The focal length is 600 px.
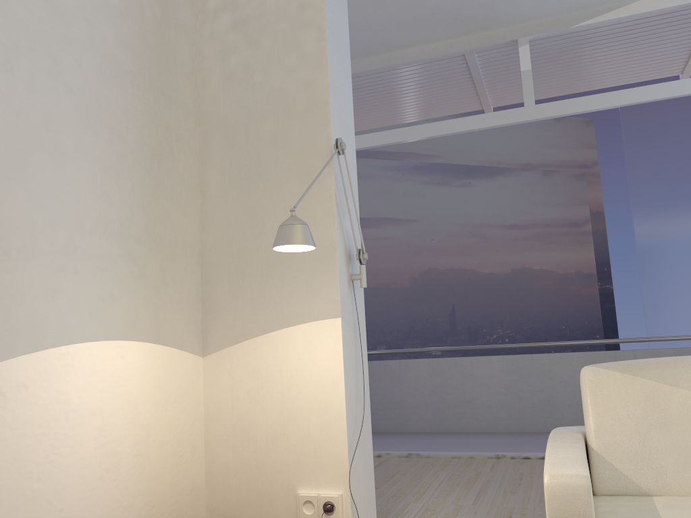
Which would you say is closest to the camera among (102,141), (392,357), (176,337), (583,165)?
(102,141)

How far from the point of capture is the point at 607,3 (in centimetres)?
484

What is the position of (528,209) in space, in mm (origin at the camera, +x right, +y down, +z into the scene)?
(3340, -908, 10950)

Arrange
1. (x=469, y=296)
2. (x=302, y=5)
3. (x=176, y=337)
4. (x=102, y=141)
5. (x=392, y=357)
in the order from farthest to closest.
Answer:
(x=469, y=296) → (x=392, y=357) → (x=302, y=5) → (x=176, y=337) → (x=102, y=141)

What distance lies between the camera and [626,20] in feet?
16.2

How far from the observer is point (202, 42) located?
3058 mm

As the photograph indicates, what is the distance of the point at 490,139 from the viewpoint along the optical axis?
11.4 m

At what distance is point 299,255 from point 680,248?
3.29 meters

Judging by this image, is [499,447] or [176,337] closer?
[176,337]

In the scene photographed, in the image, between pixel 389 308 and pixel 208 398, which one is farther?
pixel 389 308

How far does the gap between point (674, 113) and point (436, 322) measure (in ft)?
19.1

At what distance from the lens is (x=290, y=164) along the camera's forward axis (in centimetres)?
281

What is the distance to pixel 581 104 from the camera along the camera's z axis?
4.88 m

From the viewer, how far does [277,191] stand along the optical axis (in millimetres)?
2814

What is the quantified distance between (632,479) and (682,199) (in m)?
3.12

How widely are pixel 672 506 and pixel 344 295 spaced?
1461 millimetres

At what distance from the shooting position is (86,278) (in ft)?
7.18

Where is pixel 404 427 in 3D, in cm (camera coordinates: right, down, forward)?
(61, 175, 619)

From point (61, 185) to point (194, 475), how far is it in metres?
1.40

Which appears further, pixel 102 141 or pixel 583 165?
pixel 583 165

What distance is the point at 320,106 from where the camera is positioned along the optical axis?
279 centimetres

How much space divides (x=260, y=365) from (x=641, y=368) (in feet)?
5.23

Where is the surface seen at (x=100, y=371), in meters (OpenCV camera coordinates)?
(-0.91, 0.41, 2.21)
